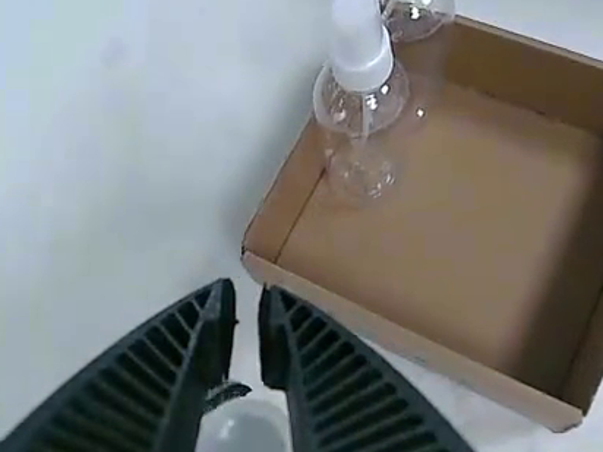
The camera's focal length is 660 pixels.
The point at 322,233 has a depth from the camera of 0.357 m.
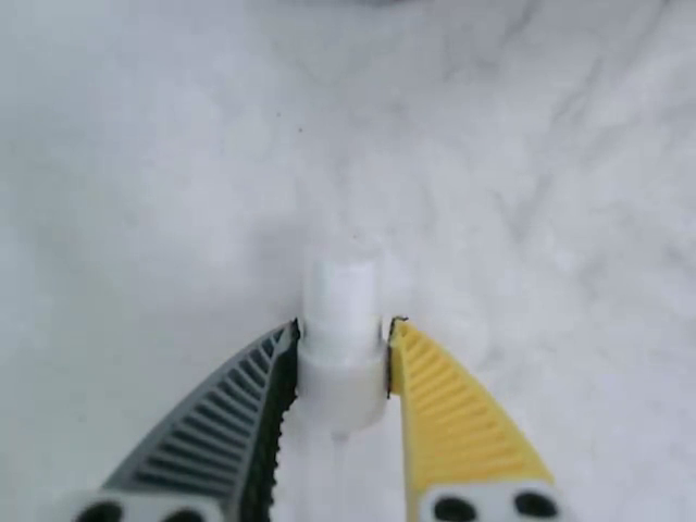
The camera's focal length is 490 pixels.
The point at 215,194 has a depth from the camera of 0.148 m.
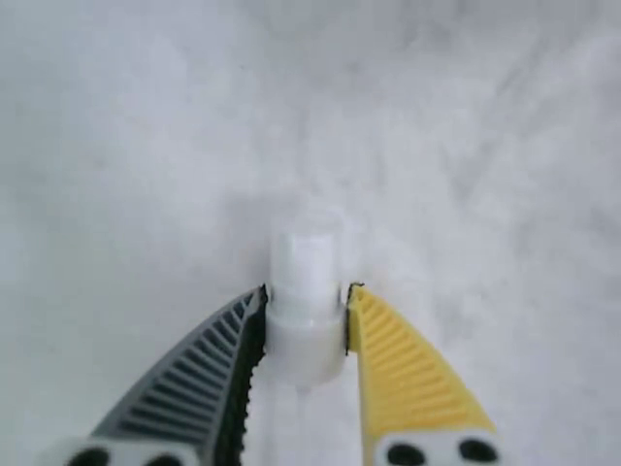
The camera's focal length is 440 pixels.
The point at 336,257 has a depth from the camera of 0.122 m.
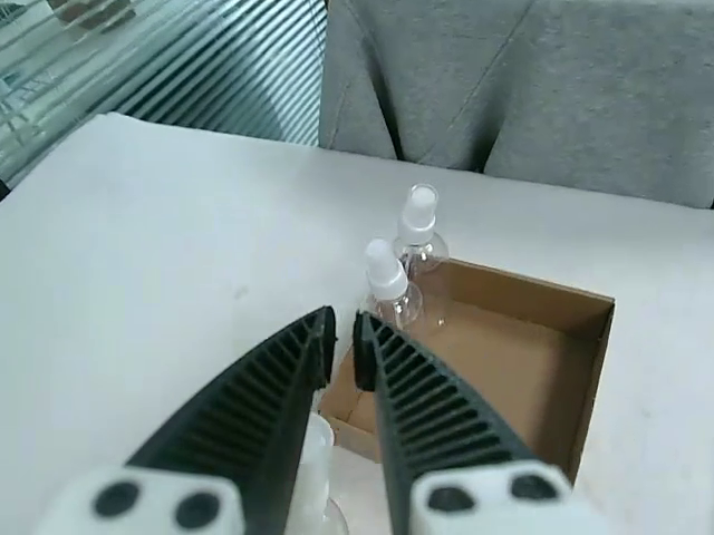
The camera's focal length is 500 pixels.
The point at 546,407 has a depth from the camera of 0.363 m.
